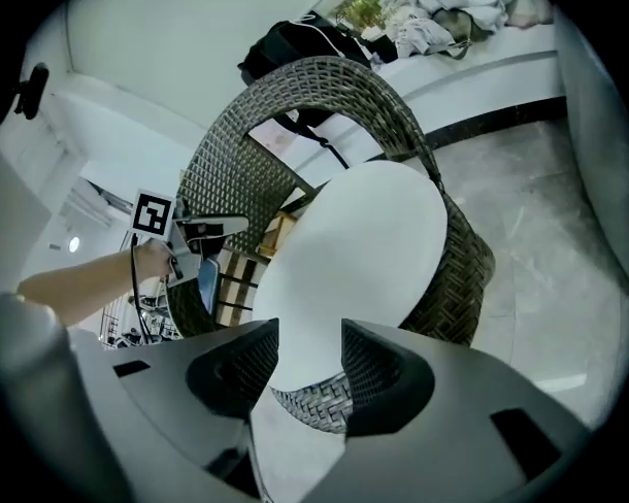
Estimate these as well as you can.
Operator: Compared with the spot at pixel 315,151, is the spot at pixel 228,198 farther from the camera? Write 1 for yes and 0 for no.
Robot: 0
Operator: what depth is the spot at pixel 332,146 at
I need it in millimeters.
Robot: 629
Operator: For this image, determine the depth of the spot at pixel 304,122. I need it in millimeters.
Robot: 530
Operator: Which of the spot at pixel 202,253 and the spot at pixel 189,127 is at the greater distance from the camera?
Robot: spot at pixel 189,127
